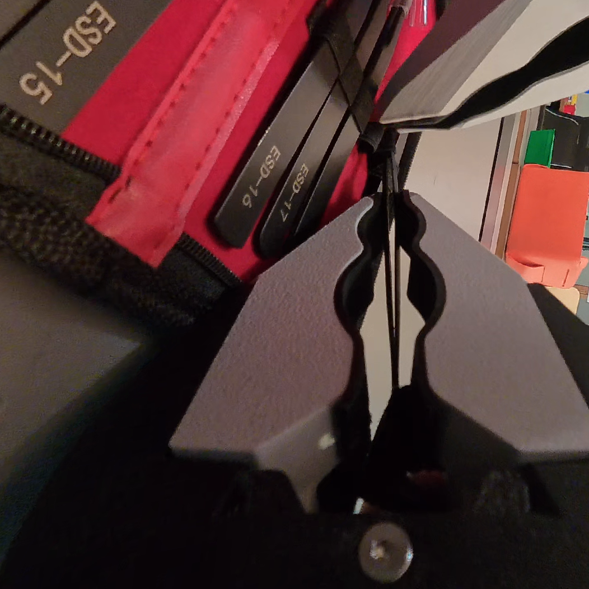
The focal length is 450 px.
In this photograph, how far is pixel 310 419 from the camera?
0.232 feet

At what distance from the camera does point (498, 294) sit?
85 mm

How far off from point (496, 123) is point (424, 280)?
15.04 inches

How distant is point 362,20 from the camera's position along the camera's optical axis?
0.114 metres

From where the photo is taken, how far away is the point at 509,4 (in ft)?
0.286

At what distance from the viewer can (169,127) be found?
0.077 meters

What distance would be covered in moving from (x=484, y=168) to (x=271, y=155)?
1.115ft

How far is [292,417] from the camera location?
2.82 inches

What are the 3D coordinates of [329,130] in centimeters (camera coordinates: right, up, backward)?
(1.0, 4.5, -11.6)

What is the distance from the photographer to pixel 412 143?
16.5cm

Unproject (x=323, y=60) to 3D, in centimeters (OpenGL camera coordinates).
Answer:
(0.8, 5.7, -10.4)

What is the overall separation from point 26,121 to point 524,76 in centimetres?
12.2

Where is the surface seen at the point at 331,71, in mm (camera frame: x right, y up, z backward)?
(10, 57, -108)

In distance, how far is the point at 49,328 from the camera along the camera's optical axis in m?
0.078

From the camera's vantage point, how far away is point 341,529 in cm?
5.5
